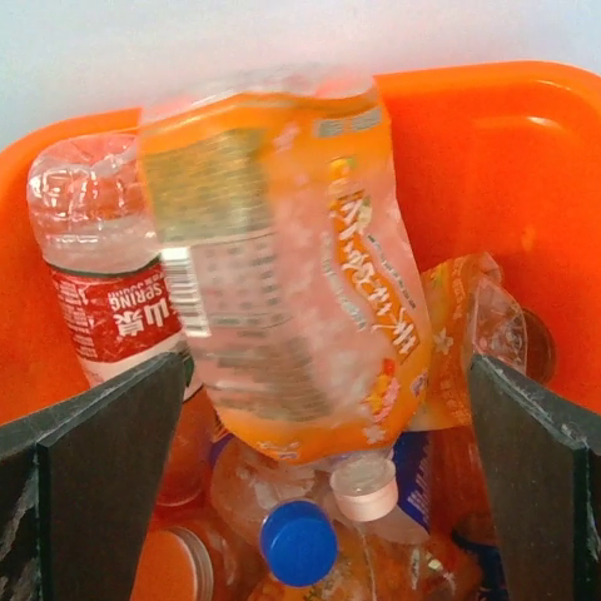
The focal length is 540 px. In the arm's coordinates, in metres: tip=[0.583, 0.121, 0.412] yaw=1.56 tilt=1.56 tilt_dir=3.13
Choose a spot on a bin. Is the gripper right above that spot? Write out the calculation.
Bin: pixel (541, 178)
Where the gripper would land: (334, 399)
Offset right in the image: about 0.099 m
Offset up in the image: about 0.144 m
Image right, in the arm's axes = (cos(yaw), sin(yaw)) = (cos(1.56), sin(1.56)) = (0.011, 1.000)
Image up, in the arm's axes = (-sin(yaw), cos(yaw)) = (-1.000, 0.011)
Move = offset right * image right + offset up * image up = 0.099 * (0.011, 1.000) + 0.144 * (-1.000, 0.011) = (-0.143, 0.101) m
Goal = tip + move = (0.583, 0.121) + (-0.143, 0.101) = (0.440, 0.222) m
Length of the move = sqrt((-0.143)^2 + 0.101^2) = 0.175 m
Lined up (within 0.02 m)? 0.175 >= 0.02, so no
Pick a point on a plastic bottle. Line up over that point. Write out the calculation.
Plastic bottle: pixel (291, 382)
Where the gripper would land: (334, 399)
Offset right in the image: about -0.019 m
Offset up in the image: about 0.020 m
Image right, in the arm's axes = (cos(yaw), sin(yaw)) = (cos(1.56), sin(1.56)) = (0.011, 1.000)
Image up, in the arm's axes = (-sin(yaw), cos(yaw)) = (-1.000, 0.011)
Move = offset right * image right + offset up * image up = -0.019 * (0.011, 1.000) + 0.020 * (-1.000, 0.011) = (-0.020, -0.019) m
Goal = tip + move = (0.583, 0.121) + (-0.020, -0.019) = (0.563, 0.102) m
Length of the move = sqrt((-0.020)^2 + (-0.019)^2) = 0.028 m
Lined up before the move (within 0.02 m)? 0.028 >= 0.02, so no
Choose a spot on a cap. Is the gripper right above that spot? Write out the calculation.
Cap: pixel (298, 537)
Where the gripper would land: (334, 399)
Offset right in the image: about -0.025 m
Offset up in the image: about -0.017 m
Image right, in the arm's axes = (cos(yaw), sin(yaw)) = (cos(1.56), sin(1.56)) = (0.011, 1.000)
Image up, in the arm's axes = (-sin(yaw), cos(yaw)) = (-1.000, 0.011)
Move = offset right * image right + offset up * image up = -0.025 * (0.011, 1.000) + (-0.017) * (-1.000, 0.011) = (0.017, -0.025) m
Goal = tip + move = (0.583, 0.121) + (0.017, -0.025) = (0.600, 0.096) m
Length of the move = sqrt(0.017^2 + (-0.025)^2) = 0.030 m
Lined up (within 0.02 m)? 0.030 >= 0.02, so no
